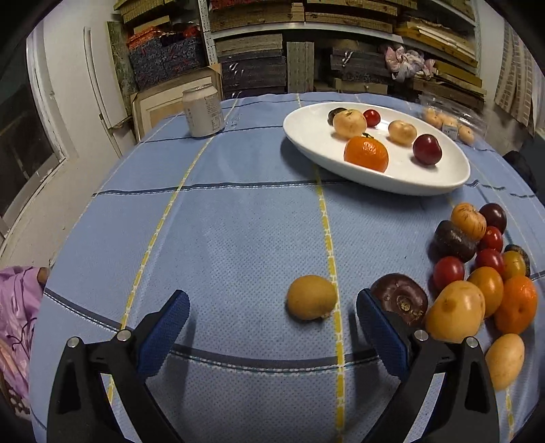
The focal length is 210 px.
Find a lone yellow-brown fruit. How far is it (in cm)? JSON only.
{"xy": [312, 296], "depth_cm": 10.9}
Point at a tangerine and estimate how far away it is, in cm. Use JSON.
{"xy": [366, 153], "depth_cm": 17.0}
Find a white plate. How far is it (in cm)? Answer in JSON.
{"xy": [307, 136], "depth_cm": 25.6}
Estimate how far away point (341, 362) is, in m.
0.10
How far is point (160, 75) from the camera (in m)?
0.96
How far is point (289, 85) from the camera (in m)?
1.05
